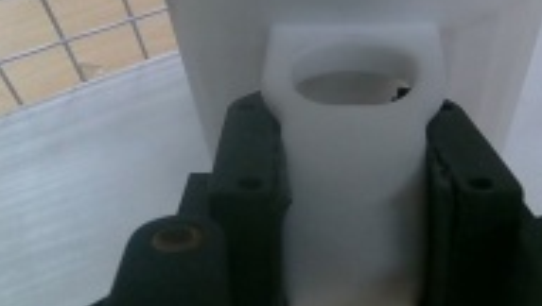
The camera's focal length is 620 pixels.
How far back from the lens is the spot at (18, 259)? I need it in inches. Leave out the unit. 7.6
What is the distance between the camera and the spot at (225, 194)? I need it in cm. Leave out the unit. 7.5
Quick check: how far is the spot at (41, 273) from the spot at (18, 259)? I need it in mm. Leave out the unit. 10
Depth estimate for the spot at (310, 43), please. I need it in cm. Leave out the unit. 9.4
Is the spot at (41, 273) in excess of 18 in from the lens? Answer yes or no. no
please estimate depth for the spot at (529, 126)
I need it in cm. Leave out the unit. 19.8
